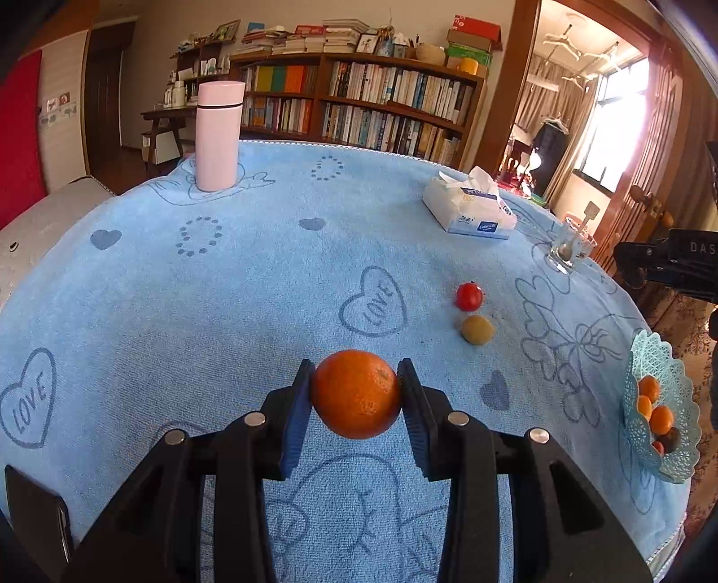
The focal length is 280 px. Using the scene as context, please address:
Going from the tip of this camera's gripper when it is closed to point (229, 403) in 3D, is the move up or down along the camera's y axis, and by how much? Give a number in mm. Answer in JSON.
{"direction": "down", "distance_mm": 32}

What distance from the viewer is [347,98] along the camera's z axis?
116.3cm

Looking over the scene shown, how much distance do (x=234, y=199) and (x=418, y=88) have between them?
3.873 feet

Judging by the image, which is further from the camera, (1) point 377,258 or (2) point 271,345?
(1) point 377,258

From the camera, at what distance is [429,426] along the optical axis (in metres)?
0.073

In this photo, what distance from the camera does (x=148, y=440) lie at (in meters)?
0.112

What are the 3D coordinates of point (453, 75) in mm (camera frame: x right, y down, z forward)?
(418, -948, 851)

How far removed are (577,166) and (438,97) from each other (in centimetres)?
368.8

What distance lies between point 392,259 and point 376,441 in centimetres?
18.2

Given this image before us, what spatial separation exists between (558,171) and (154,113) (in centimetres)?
523.8

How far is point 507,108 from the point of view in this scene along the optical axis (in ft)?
3.197

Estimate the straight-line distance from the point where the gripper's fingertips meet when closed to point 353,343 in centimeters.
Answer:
7.1

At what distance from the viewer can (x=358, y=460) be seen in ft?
0.465

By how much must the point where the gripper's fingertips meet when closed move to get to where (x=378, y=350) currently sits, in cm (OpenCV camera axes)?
(1.7, 0.6, 7.2)

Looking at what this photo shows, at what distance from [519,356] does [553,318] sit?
99 millimetres

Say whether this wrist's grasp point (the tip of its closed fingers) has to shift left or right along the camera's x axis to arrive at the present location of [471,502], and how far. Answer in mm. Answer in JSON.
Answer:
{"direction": "right", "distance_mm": 26}

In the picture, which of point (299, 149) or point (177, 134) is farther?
point (177, 134)

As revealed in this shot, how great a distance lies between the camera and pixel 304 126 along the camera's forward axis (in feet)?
4.521

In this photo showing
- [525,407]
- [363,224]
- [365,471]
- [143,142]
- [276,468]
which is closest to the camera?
[276,468]

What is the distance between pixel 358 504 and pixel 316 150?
488 mm

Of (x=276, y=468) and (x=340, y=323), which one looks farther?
(x=340, y=323)

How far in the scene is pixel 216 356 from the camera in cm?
16.8

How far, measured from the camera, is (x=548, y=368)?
214mm

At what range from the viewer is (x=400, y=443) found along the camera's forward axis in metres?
0.154

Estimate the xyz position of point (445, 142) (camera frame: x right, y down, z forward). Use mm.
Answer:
(409, -703, 1083)

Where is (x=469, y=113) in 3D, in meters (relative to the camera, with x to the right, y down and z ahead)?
(0.488, -0.784, 0.926)

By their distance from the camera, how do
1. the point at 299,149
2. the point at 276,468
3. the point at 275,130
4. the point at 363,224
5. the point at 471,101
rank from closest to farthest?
the point at 276,468 < the point at 363,224 < the point at 299,149 < the point at 471,101 < the point at 275,130
